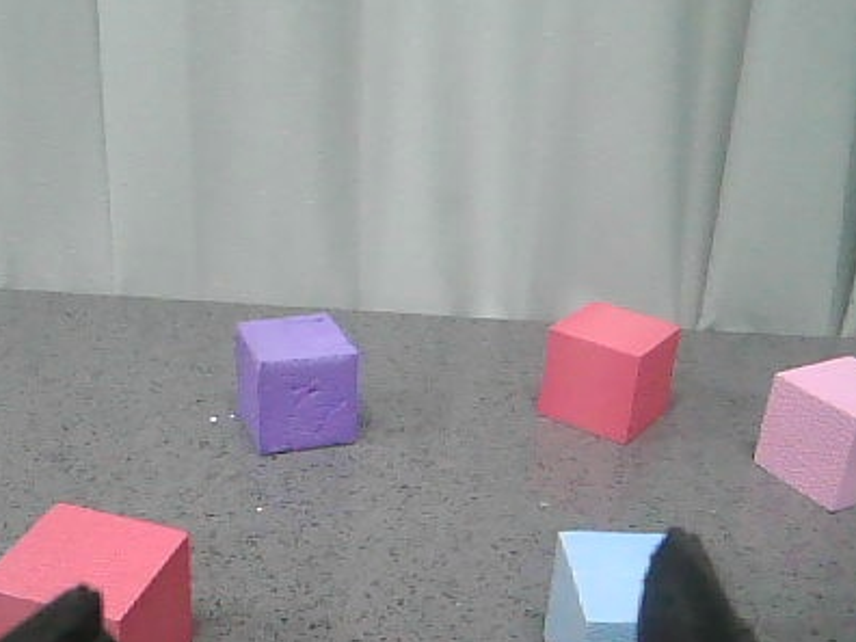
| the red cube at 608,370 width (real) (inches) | 3 |
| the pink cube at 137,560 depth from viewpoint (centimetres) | 42 |
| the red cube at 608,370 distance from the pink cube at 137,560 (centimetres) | 32 |
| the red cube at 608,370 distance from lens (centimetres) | 63 |
